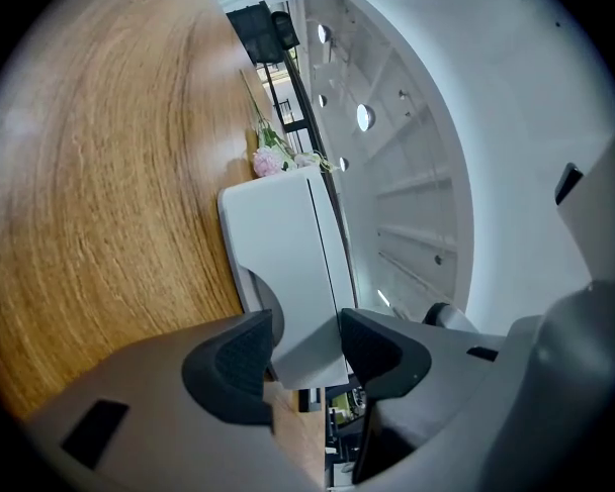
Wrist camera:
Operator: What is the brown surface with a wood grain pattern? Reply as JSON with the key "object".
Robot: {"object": "table"}
Operator: How far away from the viewer does the spot at <283, 235> sit in feet? Tell me briefly.
Robot: Close to 0.3 feet.
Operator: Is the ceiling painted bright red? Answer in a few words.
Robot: No, it's white
Operator: Which lies at a shorter distance from the camera: the surface at <325, 137> or the surface at <204, 286>? Answer in a sentence.
Robot: The surface at <204, 286> is closer.
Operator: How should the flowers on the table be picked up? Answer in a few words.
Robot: Gently, by the stems
